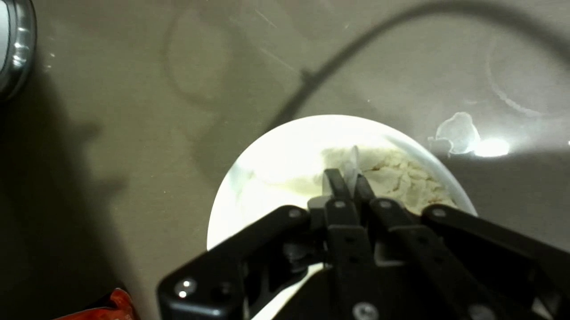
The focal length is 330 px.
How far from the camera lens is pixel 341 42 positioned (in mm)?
252

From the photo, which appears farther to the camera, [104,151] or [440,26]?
[104,151]

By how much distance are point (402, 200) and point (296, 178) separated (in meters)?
0.067

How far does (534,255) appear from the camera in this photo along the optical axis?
96 millimetres

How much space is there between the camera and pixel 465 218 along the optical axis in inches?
4.56

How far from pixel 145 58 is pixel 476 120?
1.041 ft

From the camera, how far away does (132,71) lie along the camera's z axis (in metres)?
0.357

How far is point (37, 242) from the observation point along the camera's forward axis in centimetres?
42.6

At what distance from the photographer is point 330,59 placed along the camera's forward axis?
0.256 metres

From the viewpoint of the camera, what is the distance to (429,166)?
0.548 ft

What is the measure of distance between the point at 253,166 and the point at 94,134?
0.881ft

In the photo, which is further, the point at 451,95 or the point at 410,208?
the point at 451,95

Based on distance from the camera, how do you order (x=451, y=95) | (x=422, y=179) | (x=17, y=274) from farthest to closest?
(x=17, y=274) > (x=451, y=95) > (x=422, y=179)

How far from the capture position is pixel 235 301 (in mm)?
86

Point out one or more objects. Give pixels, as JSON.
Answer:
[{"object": "whitish measuring spoon", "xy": [353, 166]}]

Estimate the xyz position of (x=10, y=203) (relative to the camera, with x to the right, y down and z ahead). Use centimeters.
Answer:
(-38.9, 6.0, 45.8)

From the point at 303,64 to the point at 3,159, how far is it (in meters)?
0.478

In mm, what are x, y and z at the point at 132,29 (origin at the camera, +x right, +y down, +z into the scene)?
(-170, -144, 359)
